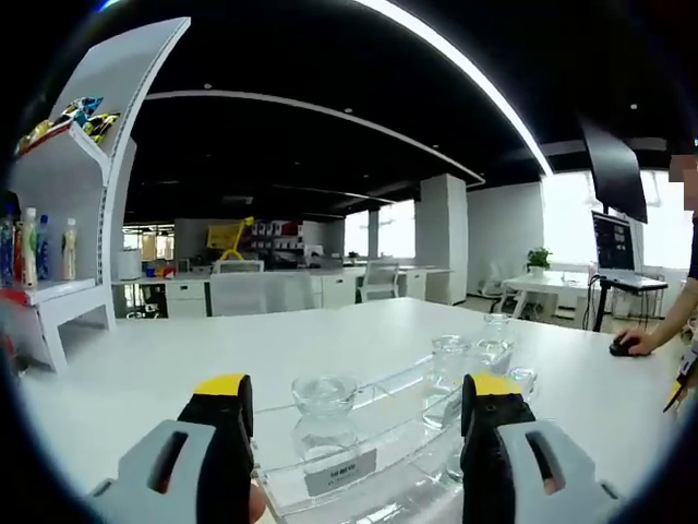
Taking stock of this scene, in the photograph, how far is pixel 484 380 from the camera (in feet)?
0.277

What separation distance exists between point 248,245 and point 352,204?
2715 mm

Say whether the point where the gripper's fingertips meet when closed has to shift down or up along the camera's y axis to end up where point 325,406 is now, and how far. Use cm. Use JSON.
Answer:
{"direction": "down", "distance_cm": 2.7}

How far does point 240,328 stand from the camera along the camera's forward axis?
0.635 metres

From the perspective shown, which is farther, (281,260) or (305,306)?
(281,260)

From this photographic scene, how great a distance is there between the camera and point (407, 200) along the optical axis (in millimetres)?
5040

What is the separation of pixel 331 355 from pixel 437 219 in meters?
3.938

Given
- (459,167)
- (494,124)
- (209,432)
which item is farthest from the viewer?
(459,167)

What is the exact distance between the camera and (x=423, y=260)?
424.8cm

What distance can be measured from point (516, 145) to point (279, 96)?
11.626ft

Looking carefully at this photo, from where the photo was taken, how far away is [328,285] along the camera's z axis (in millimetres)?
2378

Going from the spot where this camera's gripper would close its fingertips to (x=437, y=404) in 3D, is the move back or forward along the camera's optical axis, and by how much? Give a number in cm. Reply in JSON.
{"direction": "forward", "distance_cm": 2.8}

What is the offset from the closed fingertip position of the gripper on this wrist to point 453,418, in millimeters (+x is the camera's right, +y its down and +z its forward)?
(86, 81, 30)

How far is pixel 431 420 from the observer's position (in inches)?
6.10

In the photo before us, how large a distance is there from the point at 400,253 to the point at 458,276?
1607 mm

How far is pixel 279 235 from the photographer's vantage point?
17.085ft

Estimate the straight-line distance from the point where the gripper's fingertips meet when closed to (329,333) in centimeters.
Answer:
55.2

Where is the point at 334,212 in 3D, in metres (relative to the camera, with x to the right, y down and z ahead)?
(-0.567, -1.353, 5.674)

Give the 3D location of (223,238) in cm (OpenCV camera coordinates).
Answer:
(-138.1, -28.6, 208.4)

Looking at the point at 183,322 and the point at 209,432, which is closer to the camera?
the point at 209,432

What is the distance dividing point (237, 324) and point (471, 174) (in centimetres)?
456.8

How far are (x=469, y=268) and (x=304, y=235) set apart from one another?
389.5 centimetres

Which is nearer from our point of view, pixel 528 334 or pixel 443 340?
pixel 443 340

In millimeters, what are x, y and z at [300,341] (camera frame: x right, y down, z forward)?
(-150, 199, 579)

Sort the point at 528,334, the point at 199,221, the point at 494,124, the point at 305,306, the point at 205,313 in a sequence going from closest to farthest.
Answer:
the point at 528,334, the point at 305,306, the point at 205,313, the point at 494,124, the point at 199,221

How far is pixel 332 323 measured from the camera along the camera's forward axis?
29.54 inches

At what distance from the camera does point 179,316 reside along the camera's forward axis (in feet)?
5.264
